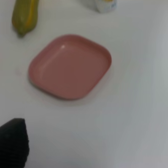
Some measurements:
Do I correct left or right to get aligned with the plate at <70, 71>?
With the gripper as reference, the plate at <70, 71> sits to the left.
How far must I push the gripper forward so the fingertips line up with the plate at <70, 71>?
The forward distance from the fingertips along the tool axis to the plate at <70, 71> is 31.8cm.
